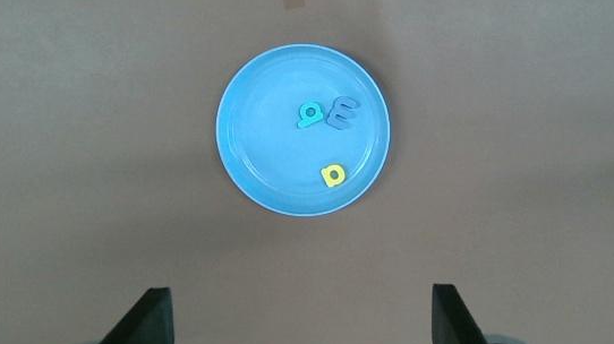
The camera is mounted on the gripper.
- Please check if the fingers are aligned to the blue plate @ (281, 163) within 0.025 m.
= No.
